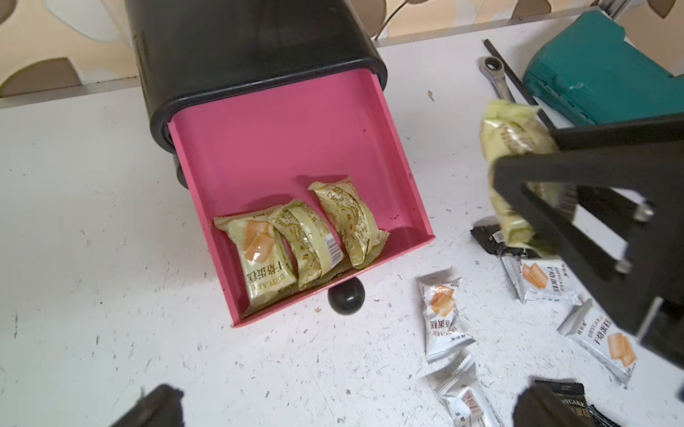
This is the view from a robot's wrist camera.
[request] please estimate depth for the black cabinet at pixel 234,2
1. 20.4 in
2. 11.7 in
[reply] 2
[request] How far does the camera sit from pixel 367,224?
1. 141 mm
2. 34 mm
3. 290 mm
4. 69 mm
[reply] 3
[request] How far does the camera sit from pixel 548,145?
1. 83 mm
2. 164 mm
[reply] 2
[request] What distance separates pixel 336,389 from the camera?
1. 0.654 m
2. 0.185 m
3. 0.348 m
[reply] 3
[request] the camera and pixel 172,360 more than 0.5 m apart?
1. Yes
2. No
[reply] 2
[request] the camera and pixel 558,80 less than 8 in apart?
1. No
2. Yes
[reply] 1
